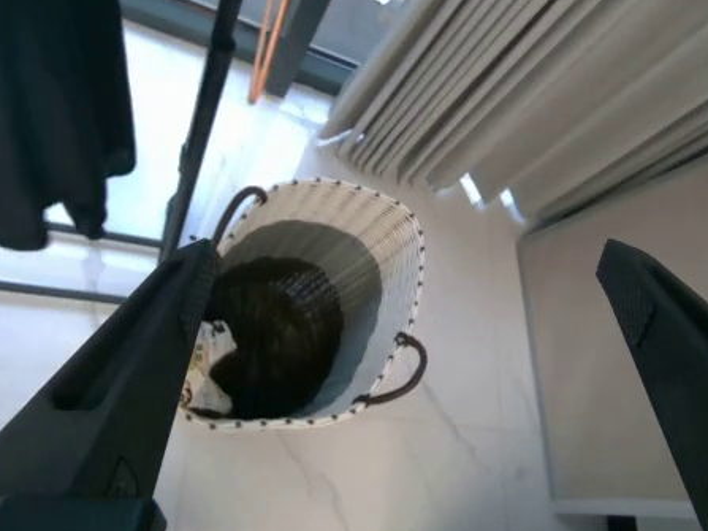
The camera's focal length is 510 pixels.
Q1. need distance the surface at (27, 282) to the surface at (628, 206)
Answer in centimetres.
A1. Looks like 160.3 cm.

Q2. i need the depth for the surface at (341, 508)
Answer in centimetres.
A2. The depth is 122.8 cm.

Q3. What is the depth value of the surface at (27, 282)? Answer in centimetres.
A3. Approximately 108.3 cm.

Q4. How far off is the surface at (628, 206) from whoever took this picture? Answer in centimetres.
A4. The depth is 153.2 cm.

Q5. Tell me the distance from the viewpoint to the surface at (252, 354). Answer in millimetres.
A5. Roughly 1253 mm.

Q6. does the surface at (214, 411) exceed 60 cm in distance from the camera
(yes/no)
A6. yes

